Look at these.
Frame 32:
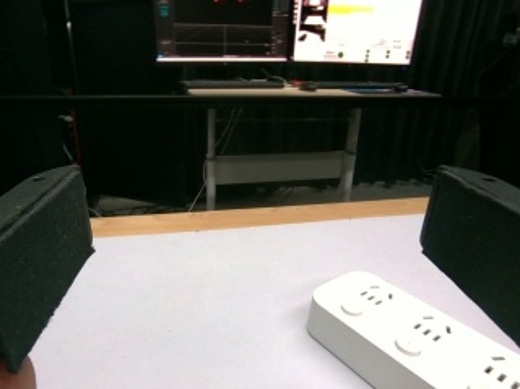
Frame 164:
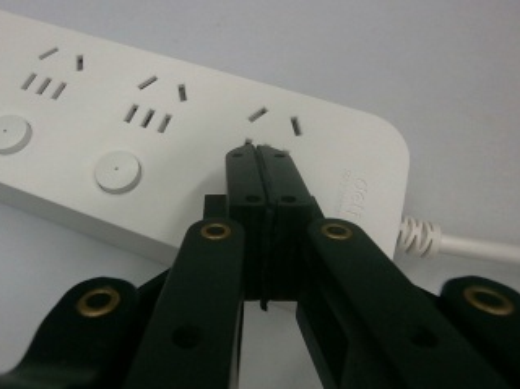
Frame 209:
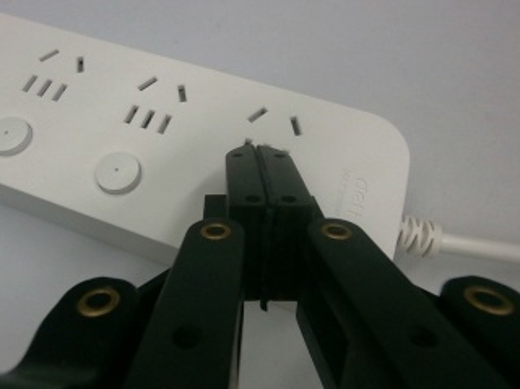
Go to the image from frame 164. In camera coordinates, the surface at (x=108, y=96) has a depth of 12cm.
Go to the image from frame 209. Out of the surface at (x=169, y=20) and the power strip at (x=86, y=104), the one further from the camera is the surface at (x=169, y=20).
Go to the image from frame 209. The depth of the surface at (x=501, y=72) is 18cm.
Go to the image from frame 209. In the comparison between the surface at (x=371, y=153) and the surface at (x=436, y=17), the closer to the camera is the surface at (x=371, y=153).
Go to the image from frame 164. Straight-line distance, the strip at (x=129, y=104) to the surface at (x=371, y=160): 9cm.
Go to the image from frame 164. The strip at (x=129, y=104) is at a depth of 12cm.
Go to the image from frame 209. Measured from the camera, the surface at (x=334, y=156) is 12cm away.
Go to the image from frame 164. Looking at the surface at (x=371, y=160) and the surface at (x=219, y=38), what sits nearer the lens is the surface at (x=371, y=160).
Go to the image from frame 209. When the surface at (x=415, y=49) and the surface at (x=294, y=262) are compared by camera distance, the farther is the surface at (x=415, y=49).
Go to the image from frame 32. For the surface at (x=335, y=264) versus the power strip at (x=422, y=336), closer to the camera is the power strip at (x=422, y=336).
